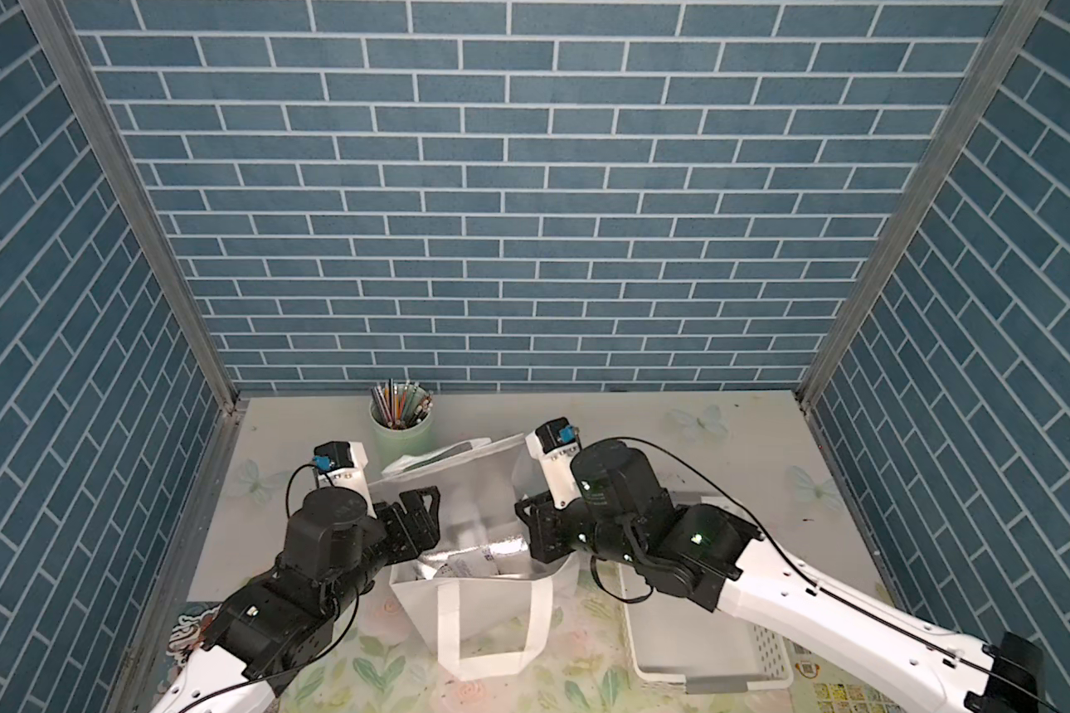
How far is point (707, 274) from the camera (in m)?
1.06
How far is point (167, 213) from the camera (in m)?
0.97
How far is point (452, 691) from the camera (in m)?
0.86
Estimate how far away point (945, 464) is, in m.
0.92
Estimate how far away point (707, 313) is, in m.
1.13
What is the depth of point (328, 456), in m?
0.63
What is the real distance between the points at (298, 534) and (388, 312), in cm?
68.7
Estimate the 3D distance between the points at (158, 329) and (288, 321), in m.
0.21
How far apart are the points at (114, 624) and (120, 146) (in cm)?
69.8
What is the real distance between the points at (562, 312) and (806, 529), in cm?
57.5
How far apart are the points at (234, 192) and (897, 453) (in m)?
1.15
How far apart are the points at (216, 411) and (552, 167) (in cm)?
81.8
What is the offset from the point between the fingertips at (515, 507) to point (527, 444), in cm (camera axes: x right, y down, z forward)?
1.1, -7.7, -6.9
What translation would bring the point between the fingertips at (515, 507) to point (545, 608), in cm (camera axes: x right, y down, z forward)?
3.3, 11.3, -4.4
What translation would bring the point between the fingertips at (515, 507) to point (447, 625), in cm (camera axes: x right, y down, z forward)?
-7.9, 12.8, -5.6
